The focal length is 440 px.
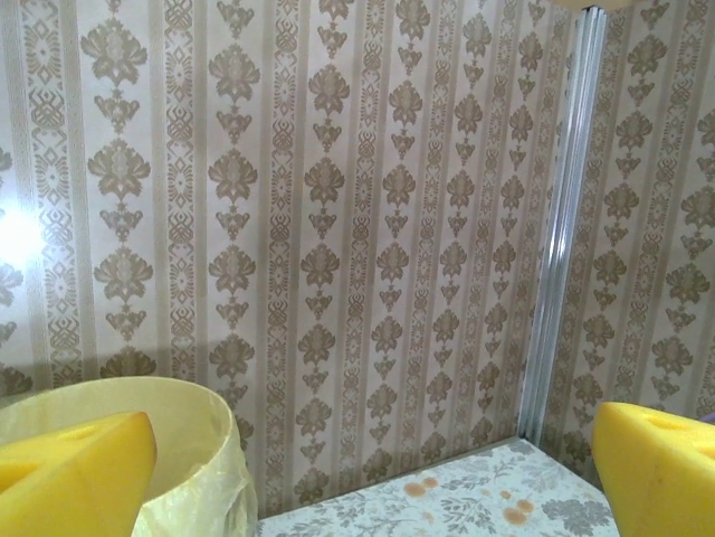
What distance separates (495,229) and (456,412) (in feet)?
1.312

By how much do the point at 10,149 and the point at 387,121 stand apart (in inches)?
19.82

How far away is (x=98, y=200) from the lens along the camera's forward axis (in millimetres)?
535

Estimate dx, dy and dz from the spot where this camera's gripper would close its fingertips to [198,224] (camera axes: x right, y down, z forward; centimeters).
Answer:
(-22.7, -9.6, 50.6)

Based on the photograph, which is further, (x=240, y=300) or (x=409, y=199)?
(x=409, y=199)

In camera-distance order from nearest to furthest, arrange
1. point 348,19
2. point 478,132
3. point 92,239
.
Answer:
point 92,239, point 348,19, point 478,132

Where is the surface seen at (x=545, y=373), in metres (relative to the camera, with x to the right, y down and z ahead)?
(0.433, 0.244, 1.017)

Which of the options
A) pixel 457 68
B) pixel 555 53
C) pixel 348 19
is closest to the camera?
pixel 348 19

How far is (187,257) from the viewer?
1.973 ft

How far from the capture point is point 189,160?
0.577 m

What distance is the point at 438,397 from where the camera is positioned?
0.906 metres

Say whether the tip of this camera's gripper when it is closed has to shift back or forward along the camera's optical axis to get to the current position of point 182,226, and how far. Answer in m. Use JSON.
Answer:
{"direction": "forward", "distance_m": 0.497}

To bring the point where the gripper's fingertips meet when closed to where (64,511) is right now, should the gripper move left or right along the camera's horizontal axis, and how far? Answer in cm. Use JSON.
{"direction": "left", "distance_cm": 4.9}

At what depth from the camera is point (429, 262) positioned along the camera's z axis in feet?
2.686

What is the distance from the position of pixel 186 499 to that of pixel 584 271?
862mm

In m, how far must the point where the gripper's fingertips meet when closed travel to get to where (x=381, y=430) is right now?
0.802

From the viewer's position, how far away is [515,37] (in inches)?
31.84

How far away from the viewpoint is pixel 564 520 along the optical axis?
76.7 cm

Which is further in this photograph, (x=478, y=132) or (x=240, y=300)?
(x=478, y=132)

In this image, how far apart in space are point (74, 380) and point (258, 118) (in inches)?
16.86

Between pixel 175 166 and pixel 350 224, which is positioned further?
pixel 350 224

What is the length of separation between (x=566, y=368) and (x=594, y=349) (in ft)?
0.286

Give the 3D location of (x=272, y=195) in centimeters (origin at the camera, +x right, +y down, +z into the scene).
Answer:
(-13.2, -10.9, 64.3)

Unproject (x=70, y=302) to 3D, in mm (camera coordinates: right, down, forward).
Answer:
(-365, 42, 542)

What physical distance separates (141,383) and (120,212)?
22.1 centimetres

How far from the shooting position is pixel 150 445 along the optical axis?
9.5 centimetres

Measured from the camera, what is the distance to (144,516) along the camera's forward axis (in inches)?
13.70
